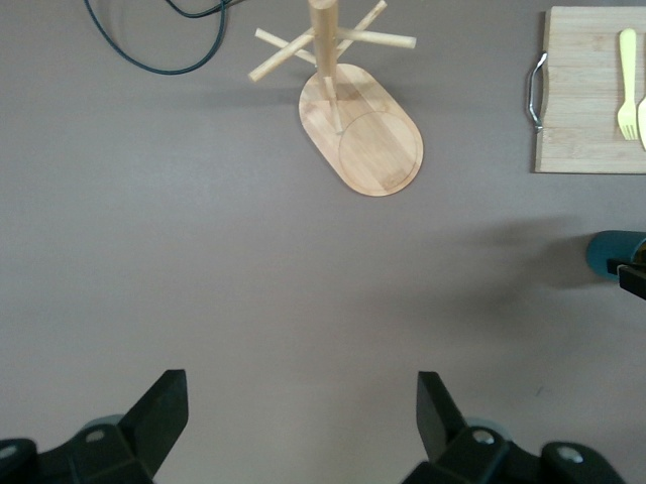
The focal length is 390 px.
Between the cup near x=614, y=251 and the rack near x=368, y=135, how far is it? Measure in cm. 39.9
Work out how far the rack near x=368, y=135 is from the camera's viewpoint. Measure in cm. 59.8
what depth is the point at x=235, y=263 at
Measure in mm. 629
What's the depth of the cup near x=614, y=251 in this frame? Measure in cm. 56.7
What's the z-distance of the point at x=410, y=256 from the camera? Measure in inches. 24.6
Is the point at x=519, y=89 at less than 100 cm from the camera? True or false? true
